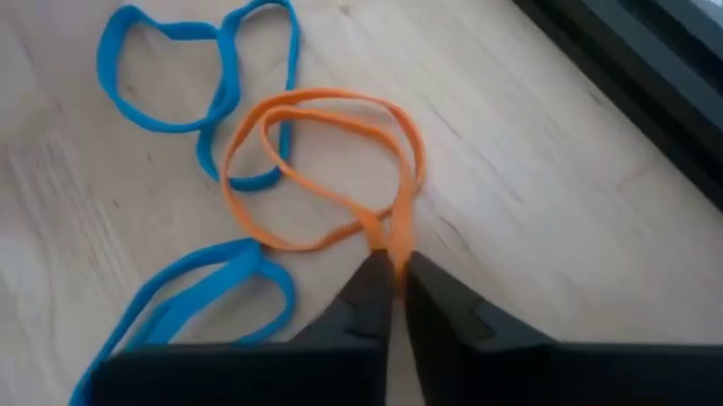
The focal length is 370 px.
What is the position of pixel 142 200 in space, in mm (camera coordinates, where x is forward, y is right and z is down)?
(130, -79, -2)

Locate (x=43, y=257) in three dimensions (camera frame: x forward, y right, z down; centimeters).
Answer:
(13.3, -11.8, 1.9)

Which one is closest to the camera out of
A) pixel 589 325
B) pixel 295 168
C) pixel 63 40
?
pixel 589 325

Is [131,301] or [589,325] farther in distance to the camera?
[131,301]

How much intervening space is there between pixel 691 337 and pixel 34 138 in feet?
0.757

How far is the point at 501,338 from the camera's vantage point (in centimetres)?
6.0

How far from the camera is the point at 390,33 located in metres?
0.127

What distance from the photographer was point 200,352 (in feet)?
0.113

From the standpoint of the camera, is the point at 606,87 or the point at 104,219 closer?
the point at 606,87

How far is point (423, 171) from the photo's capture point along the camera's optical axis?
11.5 cm

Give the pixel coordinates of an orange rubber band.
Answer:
[409,159]

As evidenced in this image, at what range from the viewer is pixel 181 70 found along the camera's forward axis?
138mm

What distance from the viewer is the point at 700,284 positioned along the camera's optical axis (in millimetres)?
98

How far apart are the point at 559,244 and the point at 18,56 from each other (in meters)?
0.220

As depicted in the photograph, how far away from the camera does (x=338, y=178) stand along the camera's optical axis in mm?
120

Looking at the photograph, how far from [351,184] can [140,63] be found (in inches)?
3.91

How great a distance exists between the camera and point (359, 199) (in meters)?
0.118

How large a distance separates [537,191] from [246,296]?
9.6 centimetres
